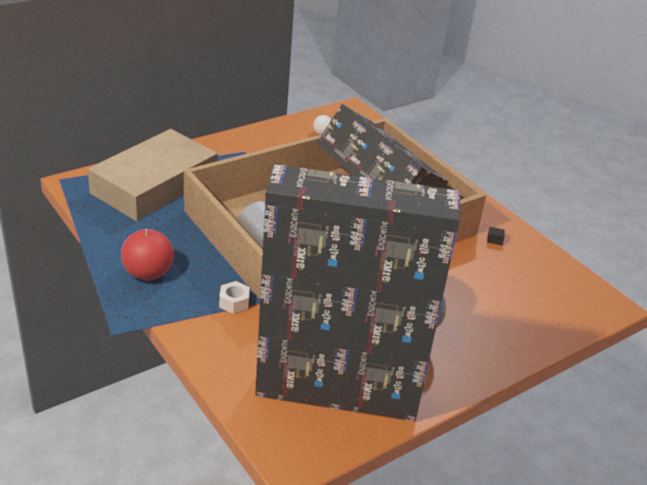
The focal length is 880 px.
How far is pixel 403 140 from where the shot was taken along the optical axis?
1.47m

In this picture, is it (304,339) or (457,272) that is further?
(457,272)

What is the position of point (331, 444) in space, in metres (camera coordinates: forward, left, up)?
(1.029, -0.009, -0.237)

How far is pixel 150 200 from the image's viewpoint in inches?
52.87

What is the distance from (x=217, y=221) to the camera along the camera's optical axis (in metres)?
1.27

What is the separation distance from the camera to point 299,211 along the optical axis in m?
0.91

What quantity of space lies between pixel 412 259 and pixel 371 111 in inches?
31.56

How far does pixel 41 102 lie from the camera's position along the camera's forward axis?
1.62 meters

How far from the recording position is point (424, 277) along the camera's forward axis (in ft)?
3.06

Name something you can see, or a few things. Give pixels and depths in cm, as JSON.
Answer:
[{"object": "box", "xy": [374, 151], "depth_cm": 132.5}, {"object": "nut", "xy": [234, 297], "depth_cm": 122.0}, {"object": "block", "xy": [496, 236], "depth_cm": 136.2}]

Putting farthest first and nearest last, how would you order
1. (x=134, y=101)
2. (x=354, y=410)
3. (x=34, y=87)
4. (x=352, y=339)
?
(x=134, y=101)
(x=34, y=87)
(x=354, y=410)
(x=352, y=339)

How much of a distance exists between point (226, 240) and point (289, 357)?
288 mm

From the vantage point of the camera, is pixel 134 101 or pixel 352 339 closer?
pixel 352 339

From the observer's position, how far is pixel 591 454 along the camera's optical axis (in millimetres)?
2090

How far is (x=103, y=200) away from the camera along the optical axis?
1.37 m

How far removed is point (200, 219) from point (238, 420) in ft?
1.25

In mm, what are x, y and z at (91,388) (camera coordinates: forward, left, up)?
(2108, 555, -349)

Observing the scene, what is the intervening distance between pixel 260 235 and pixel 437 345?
11.43 inches
